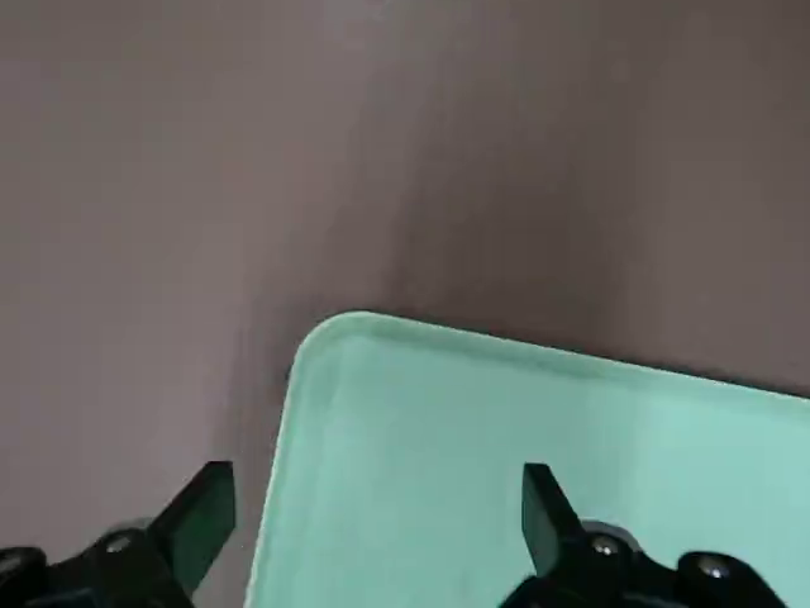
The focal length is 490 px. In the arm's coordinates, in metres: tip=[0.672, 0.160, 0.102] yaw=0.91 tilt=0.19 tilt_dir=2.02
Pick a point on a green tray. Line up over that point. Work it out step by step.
Green tray: at (414, 421)
Where the gripper would land: (378, 418)
Gap right in the picture ≈ 0.018 m
Gap up in the picture ≈ -0.001 m
Picture right, in the arm's axes = (cos(yaw), sin(yaw)) = (cos(0.91), sin(0.91)) = (0.614, 0.790)
Picture up, in the arm's axes = (-sin(yaw), cos(yaw)) = (-0.790, 0.614)
Move = gap right × picture right + gap up × picture up = 0.018 × (0.614, 0.790) + (-0.001) × (-0.790, 0.614) = (0.012, 0.014) m
New position = tip + move = (0.672, 0.160) + (0.012, 0.014) = (0.684, 0.174) m
Length of the move = √(0.012² + 0.014²) = 0.018 m
Lined up before moving (within 0.02 m)? 0.018 < 0.02, so yes
